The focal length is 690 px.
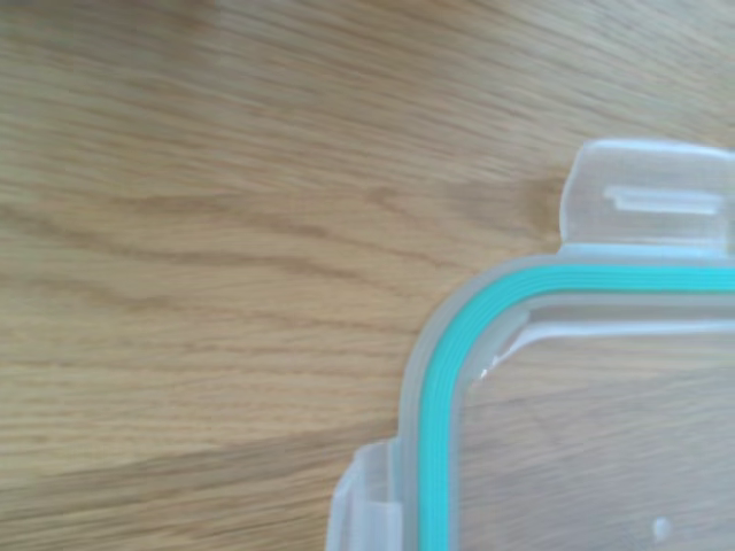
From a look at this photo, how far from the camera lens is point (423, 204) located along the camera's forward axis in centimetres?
15.5

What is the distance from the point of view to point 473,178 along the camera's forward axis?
15.9 centimetres

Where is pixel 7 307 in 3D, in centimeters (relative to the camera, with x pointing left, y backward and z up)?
(6.7, -12.6, -0.5)

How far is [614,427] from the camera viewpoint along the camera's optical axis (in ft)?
0.555

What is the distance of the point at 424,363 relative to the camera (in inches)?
6.02

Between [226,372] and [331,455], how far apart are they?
28 mm

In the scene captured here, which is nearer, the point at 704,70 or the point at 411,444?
the point at 411,444

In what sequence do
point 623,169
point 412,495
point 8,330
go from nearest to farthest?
point 8,330 → point 412,495 → point 623,169

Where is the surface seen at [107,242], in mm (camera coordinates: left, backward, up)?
(52, -132, 7)

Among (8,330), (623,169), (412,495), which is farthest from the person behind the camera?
(623,169)

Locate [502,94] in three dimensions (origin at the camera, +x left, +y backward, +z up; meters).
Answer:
(-0.029, -0.163, 0.044)

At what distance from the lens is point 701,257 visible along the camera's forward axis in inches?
6.99

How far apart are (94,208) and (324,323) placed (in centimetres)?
5.0

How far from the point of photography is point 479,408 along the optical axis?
0.157m

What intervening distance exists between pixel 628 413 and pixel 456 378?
48mm

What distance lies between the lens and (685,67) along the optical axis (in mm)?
181

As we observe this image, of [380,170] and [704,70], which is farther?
[704,70]

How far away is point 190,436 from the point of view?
136mm

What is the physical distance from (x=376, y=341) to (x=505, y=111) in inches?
2.47

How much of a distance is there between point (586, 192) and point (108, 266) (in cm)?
11.1

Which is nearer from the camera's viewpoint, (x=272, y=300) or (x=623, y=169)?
(x=272, y=300)

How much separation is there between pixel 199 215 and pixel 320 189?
0.085 ft

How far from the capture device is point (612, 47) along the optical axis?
17.4 cm
